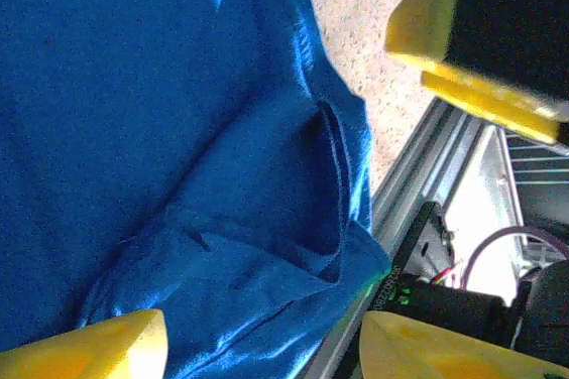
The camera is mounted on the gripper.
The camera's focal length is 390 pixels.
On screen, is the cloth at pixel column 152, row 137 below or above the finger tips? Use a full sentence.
The cloth at pixel column 152, row 137 appears above the finger tips in the shot.

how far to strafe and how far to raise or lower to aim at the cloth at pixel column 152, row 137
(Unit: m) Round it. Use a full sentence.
The alignment correction needed for the cloth at pixel column 152, row 137 in the gripper's frame is 0.04 metres to the left and 0.02 metres up.

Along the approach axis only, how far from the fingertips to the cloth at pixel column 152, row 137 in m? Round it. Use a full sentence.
The cloth at pixel column 152, row 137 lies ahead of the gripper tips, along the gripper axis, by 0.07 metres.

